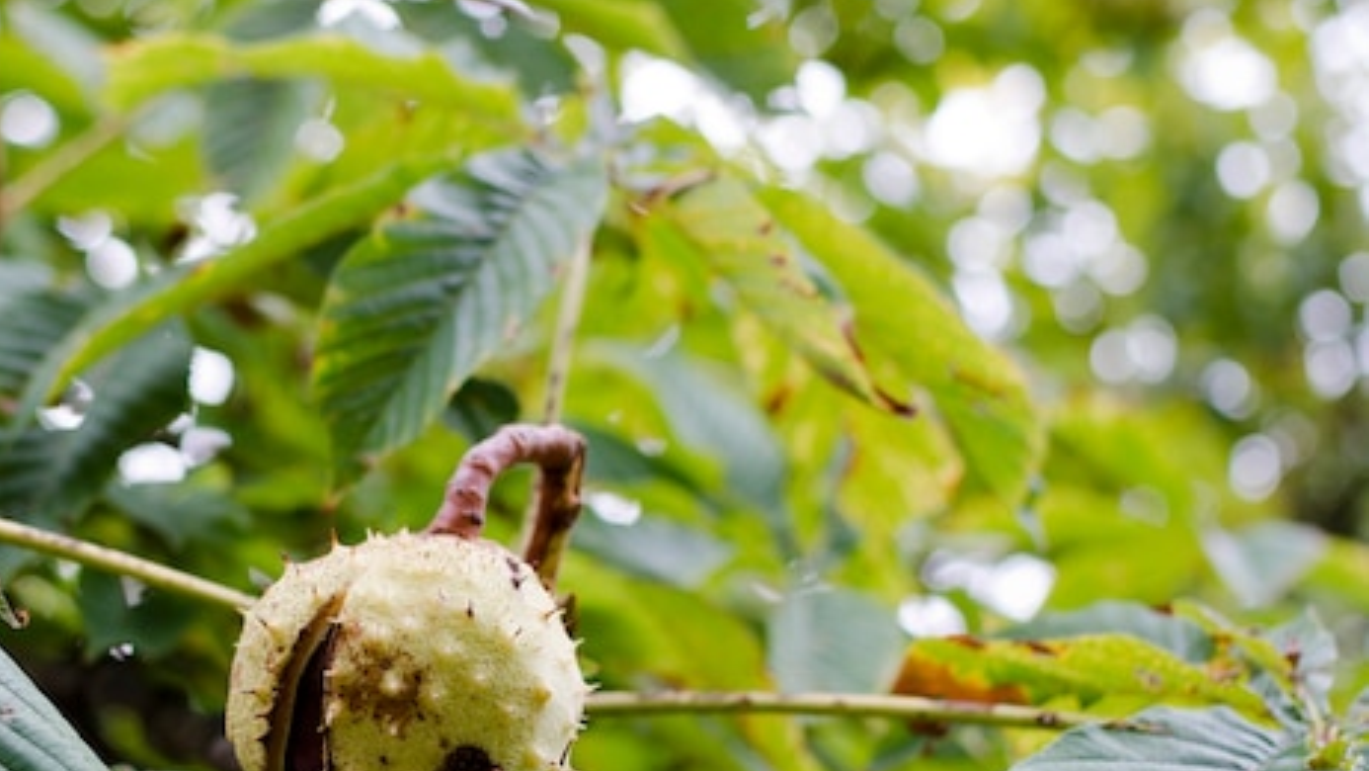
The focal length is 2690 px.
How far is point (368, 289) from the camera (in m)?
0.48
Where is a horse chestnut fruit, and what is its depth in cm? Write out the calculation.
Location: (410, 692)
Edges: (232, 671), (582, 710)
Span in pixels = √((582 − 232)² + (710 − 671)²) = 352 px
Real span ≈ 5.2 cm
Distance from the camera = focal length × real span ÷ span in pixels = 2690 × 5.2 ÷ 352 = 39.7 cm
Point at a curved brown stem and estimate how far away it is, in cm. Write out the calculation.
Location: (546, 493)
Edges: (431, 523), (582, 470)
Span in pixels = √((582 − 431)² + (523 − 470)²) = 160 px
Real span ≈ 2.6 cm
Distance from the camera = focal length × real span ÷ span in pixels = 2690 × 2.6 ÷ 160 = 43.7 cm
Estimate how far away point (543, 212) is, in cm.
49.2
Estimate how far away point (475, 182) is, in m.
0.50
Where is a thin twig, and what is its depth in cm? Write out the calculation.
Location: (840, 707)
Edges: (585, 701), (1142, 725)
Span in pixels = √((1142 − 585)² + (725 − 701)²) = 558 px
Real span ≈ 9.6 cm
Distance from the camera = focal length × real span ÷ span in pixels = 2690 × 9.6 ÷ 558 = 46.3 cm
